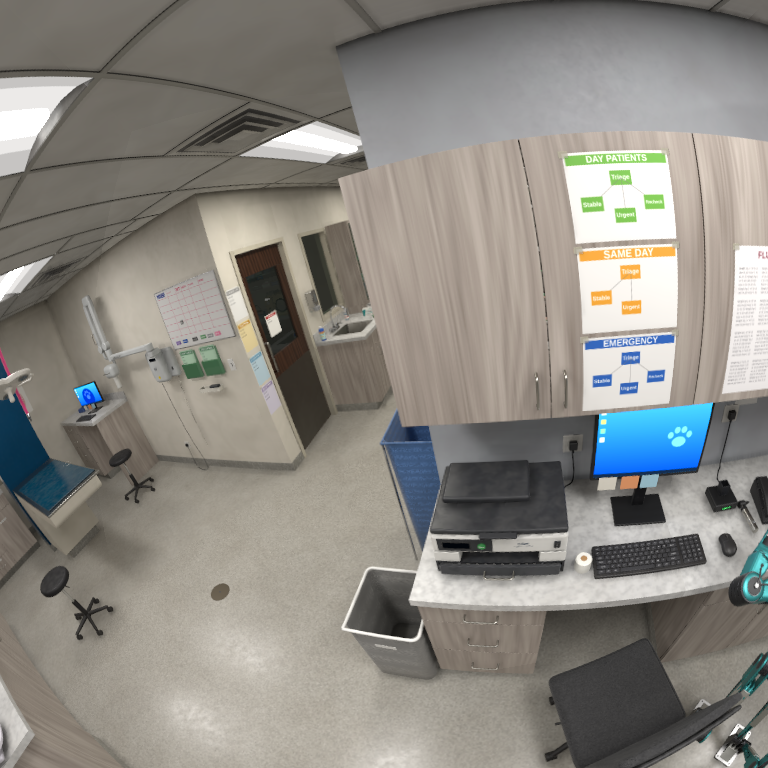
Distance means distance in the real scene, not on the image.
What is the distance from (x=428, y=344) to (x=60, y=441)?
18.903 ft

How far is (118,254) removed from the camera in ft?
9.87

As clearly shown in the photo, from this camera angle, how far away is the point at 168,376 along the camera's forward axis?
338.3 centimetres

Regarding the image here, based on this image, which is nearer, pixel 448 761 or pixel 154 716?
pixel 448 761

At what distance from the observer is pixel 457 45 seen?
825 mm

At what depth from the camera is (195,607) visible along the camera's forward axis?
219.6 cm

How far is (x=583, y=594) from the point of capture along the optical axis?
0.97 m

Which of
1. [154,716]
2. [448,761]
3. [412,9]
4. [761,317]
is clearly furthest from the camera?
[154,716]

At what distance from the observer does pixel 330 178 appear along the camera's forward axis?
405.2cm

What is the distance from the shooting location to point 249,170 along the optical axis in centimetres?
242.5

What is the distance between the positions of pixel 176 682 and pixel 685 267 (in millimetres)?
3196

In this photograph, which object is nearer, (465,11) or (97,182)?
(465,11)

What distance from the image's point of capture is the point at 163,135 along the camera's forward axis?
46.03 inches

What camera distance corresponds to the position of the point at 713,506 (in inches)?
39.23

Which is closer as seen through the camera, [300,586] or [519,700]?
[519,700]

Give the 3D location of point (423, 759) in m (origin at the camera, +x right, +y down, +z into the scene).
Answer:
(0.185, 1.758, 1.108)

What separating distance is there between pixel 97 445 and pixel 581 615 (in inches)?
225.64

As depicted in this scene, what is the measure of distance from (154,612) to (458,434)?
2.71 metres

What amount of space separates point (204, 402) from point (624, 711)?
13.223ft

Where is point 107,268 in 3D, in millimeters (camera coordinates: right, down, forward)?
(-2999, -1253, 3141)

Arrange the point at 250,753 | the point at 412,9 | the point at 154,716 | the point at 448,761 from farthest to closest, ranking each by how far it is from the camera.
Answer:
the point at 154,716
the point at 250,753
the point at 448,761
the point at 412,9

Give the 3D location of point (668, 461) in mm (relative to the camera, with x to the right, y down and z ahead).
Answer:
(1011, 275, 1039)

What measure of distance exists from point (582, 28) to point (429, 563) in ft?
6.38
